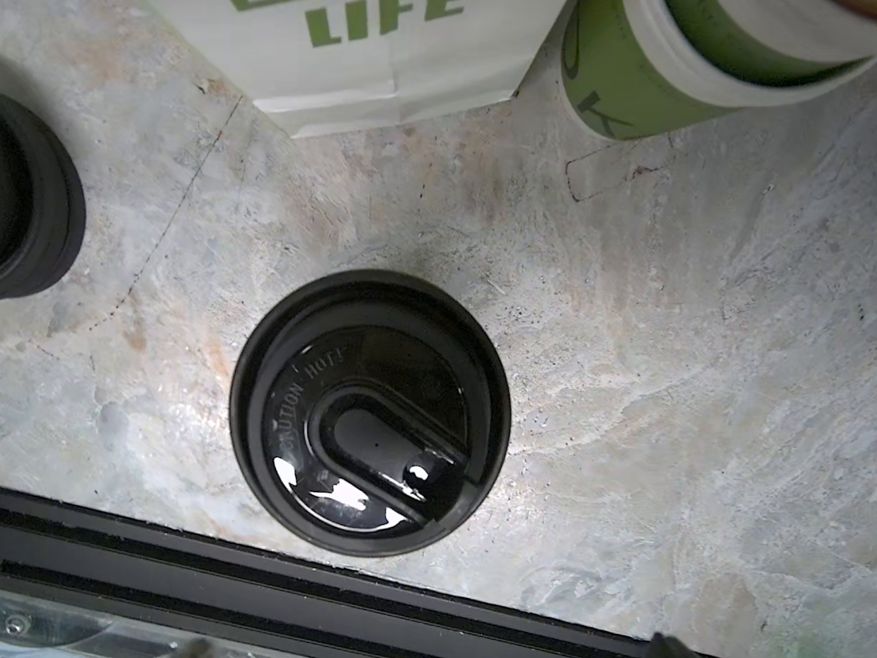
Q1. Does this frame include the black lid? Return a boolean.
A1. True

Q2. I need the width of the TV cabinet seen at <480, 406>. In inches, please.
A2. Not in view.

